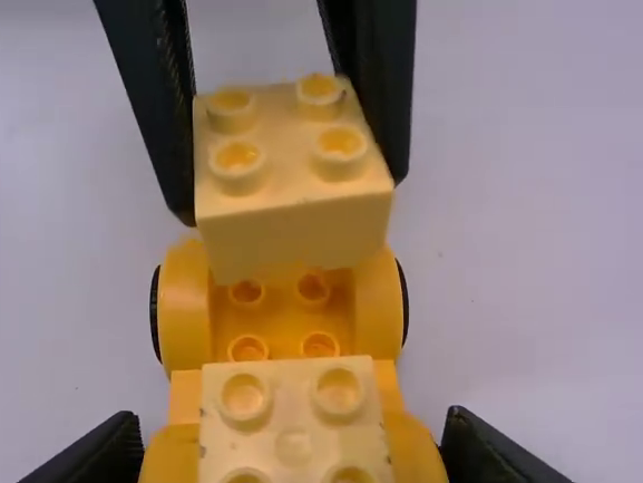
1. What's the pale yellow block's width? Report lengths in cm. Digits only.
3.2
